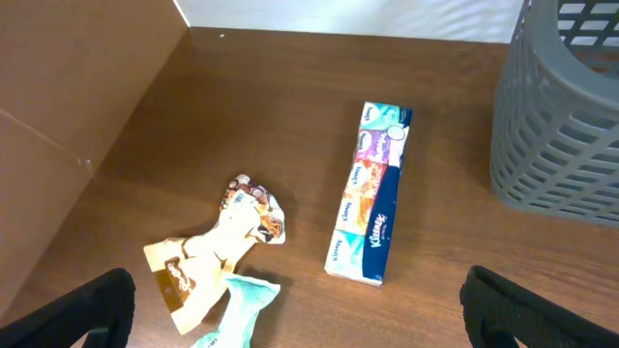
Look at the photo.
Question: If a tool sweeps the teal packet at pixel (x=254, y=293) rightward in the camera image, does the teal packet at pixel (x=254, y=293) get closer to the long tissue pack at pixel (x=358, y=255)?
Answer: yes

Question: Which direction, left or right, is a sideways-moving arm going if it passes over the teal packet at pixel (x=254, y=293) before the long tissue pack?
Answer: right

